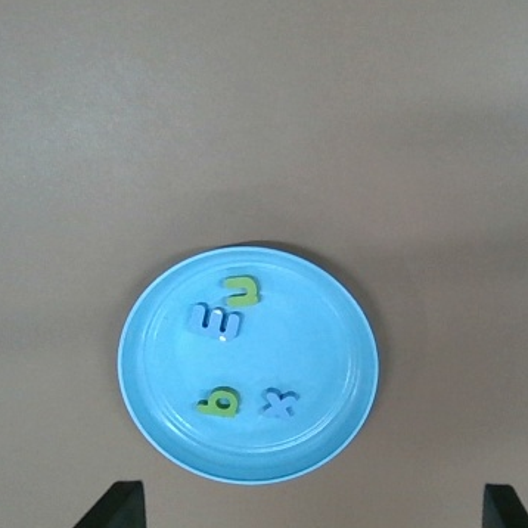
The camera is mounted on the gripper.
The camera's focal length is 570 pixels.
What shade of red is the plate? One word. Blue
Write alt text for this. Four green and blue toy letters lie on a round blue plate on a plain brownish surface.
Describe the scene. A round blue plate sits on a plain greyish-brown surface, holding four small letter-shaped pieces, two green and two bluish. The dark tips of a gripper show at the bottom left and bottom right corners.
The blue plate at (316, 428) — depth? 481 mm
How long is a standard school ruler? About 30 centimetres
